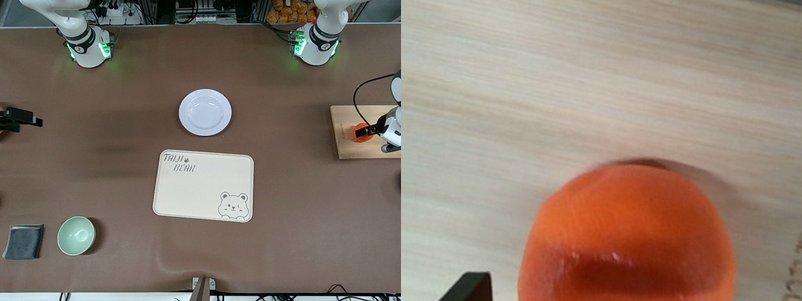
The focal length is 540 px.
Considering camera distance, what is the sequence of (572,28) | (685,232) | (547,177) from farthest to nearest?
1. (547,177)
2. (572,28)
3. (685,232)

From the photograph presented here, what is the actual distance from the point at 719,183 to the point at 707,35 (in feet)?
0.192

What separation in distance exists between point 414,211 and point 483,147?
45mm

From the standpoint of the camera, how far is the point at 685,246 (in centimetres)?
17.0

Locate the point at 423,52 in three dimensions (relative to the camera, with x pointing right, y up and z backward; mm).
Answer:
(-66, 37, -210)

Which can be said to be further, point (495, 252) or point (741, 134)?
point (495, 252)

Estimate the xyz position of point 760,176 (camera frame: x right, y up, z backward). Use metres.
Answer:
(0.061, -0.010, -0.202)

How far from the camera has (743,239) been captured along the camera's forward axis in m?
0.215

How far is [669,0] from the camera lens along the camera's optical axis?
0.604ft

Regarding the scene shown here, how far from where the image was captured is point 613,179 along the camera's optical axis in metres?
0.189

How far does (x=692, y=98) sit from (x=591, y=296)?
0.077 metres

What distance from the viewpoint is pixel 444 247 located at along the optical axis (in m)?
0.244

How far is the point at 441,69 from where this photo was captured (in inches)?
8.31

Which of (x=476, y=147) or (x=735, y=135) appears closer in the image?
(x=735, y=135)

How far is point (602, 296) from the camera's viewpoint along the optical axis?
17.0 cm

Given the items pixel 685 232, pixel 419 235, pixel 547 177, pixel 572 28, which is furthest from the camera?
pixel 419 235

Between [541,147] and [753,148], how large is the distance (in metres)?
0.082

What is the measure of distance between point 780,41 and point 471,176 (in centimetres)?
13.3

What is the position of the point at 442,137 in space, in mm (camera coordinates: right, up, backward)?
(-61, 6, -222)

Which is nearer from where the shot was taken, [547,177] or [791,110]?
[791,110]

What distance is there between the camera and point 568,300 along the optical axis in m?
0.172

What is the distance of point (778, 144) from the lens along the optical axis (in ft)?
0.643
